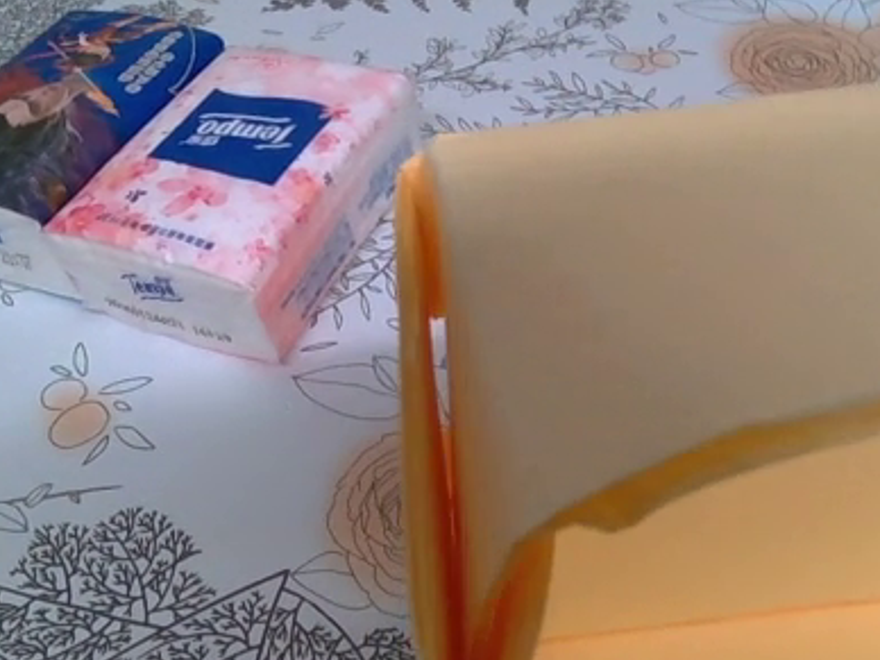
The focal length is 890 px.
Q: Does the pink tissue pack fail to be farther from the camera than the yellow-orange paper box blank?
A: no
Q: Sweeping a vertical line from the image's left edge toward its right, would it reach the pink tissue pack before the yellow-orange paper box blank?
A: yes
Q: Going sideways from the left border of the picture to the pink tissue pack, would the path cross the yellow-orange paper box blank's horizontal position?
A: no
Q: If you ran a tape measure from the lens to each object, which of the yellow-orange paper box blank or the pink tissue pack would give the larger reading?
A: the pink tissue pack
